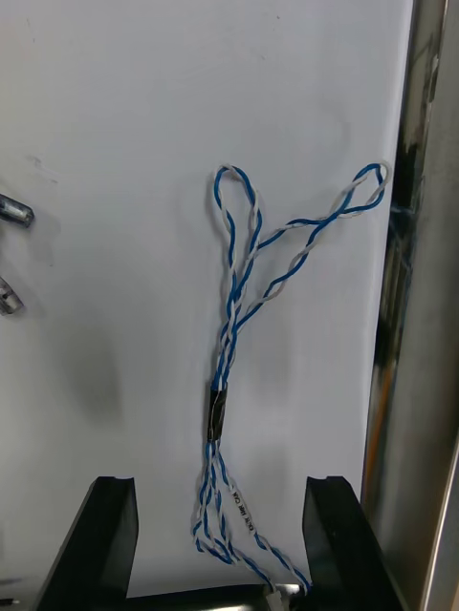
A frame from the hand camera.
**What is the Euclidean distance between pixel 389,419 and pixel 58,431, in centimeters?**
Approx. 10.7 centimeters.

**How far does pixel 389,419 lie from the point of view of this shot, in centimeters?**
Approx. 12.3 centimeters.

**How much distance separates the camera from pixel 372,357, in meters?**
Approx. 0.123 meters.

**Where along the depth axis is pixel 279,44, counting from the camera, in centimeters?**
Approx. 9.4 centimeters.

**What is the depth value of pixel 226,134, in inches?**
Approx. 3.9 inches.

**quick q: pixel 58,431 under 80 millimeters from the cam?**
No.

